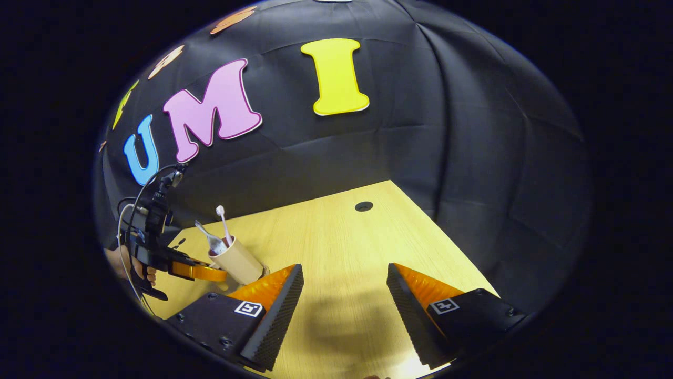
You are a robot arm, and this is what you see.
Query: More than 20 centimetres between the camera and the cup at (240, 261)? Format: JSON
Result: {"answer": true}
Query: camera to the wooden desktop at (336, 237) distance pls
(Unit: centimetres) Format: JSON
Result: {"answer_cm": 37.1}
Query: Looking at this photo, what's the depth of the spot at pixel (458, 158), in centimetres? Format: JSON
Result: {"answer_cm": 42.5}
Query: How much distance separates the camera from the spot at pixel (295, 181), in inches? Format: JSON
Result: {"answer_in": 21.8}
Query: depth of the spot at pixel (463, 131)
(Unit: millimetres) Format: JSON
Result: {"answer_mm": 374}
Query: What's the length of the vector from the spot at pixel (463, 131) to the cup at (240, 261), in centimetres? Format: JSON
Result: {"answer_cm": 67.9}
